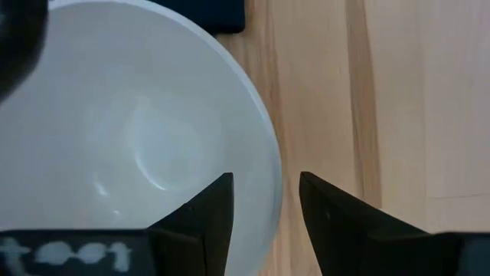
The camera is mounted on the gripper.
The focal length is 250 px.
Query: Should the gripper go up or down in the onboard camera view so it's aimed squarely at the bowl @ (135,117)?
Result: up
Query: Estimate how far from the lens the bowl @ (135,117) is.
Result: 15.7 centimetres
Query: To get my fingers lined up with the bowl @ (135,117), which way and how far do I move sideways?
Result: left: 8.1 centimetres
